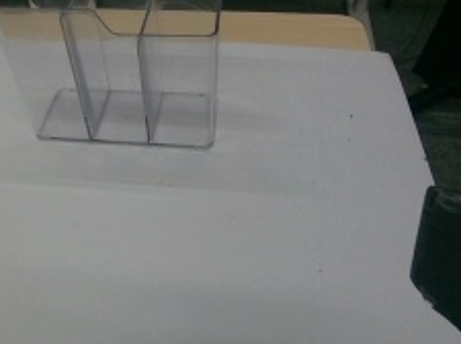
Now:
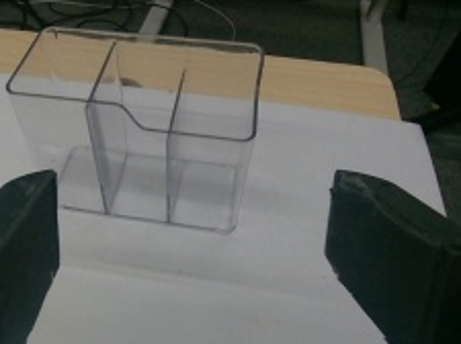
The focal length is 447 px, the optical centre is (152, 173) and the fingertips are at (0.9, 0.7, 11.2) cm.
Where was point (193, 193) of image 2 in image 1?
[172, 119]
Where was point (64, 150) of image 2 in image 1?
[51, 92]
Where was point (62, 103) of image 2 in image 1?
[38, 16]
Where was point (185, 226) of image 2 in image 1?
[165, 145]
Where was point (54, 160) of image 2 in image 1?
[41, 102]
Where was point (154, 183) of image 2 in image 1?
[135, 113]
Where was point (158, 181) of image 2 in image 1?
[139, 111]
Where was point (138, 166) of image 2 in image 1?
[119, 101]
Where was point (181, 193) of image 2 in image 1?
[160, 120]
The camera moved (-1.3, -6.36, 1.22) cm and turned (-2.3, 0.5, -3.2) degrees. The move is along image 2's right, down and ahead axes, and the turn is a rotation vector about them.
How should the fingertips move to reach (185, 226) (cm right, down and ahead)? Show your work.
In image 1: (165, 145)
Lens distortion: small
Corrected for the turn = (165, 145) rotated by (2.3, -0.5, 3.2) degrees = (163, 128)
Disparity in y = 128 − 226 = -98 px
Pixels from centre = 128 − 173 = -45 px
Depth = (focal length × move down − pixels from centre × move ahead) ÷ disparity = (447 × (-6.36) − (-45) × 1.22) ÷ (-98) = (-2842.92 − (-54.9)) ÷ (-98) = -2788.02 ÷ (-98) = 28.4 cm
Right of the camera = (x − centre x) × depth ÷ focal length = (185 − 152) × 28.4 ÷ 447 = 2.1 cm
Down from the camera = (y − centre y) × depth ÷ focal length = (226 − 173) × 28.4 ÷ 447 = 3.4 cm
From the fingertips = (right, down, depth) − fingertips = (2.1, 3.4, 28.4) − (0.9, 0.7, 11.2) = (1.2, 2.7, 17.2) cm
Between the fingers? no
